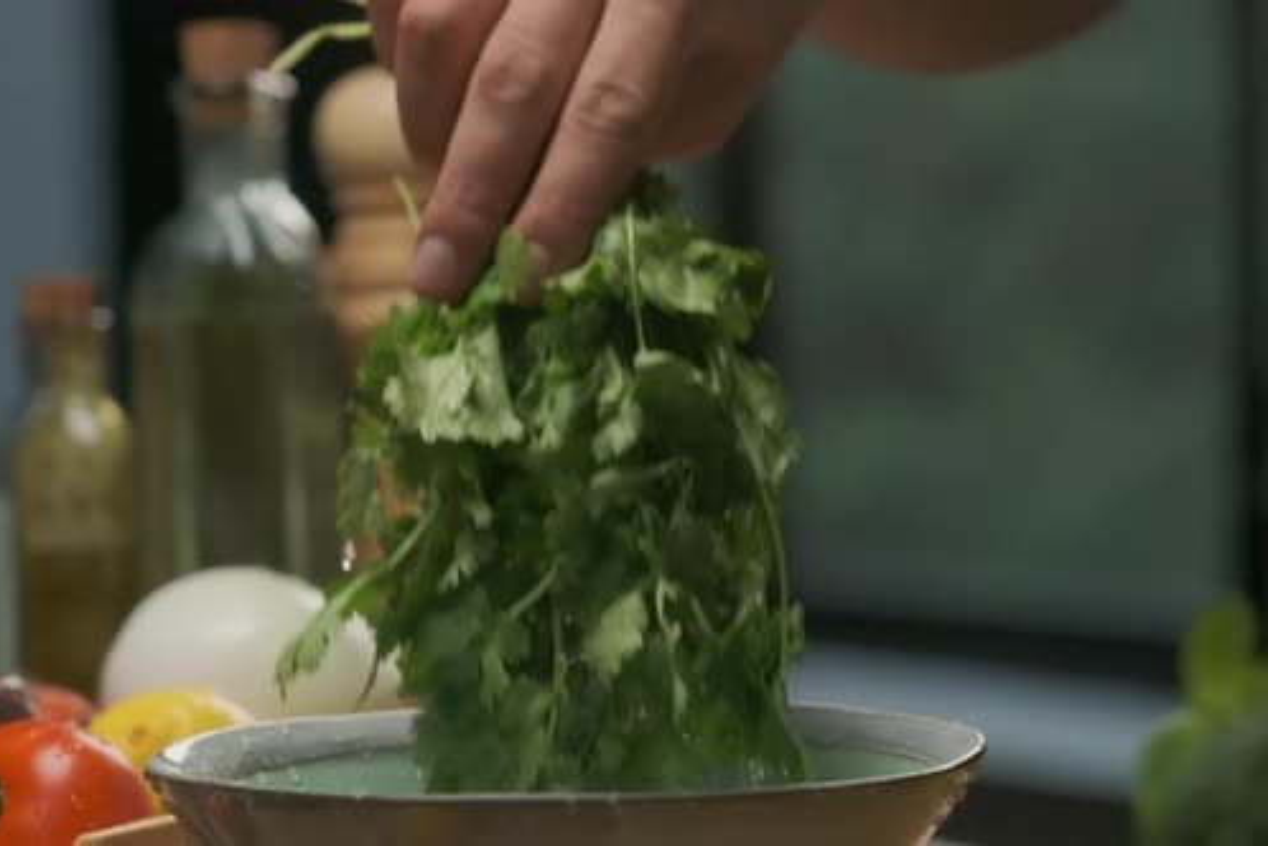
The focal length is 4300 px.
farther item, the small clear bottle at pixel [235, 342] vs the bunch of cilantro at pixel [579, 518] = The small clear bottle
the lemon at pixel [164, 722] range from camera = 137 centimetres
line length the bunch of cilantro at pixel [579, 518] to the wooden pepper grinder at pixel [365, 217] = 56 centimetres
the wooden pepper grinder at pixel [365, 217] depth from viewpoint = 164 centimetres
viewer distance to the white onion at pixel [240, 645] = 146 centimetres
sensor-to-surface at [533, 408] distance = 112 centimetres
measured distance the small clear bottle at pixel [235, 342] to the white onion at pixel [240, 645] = 23 centimetres
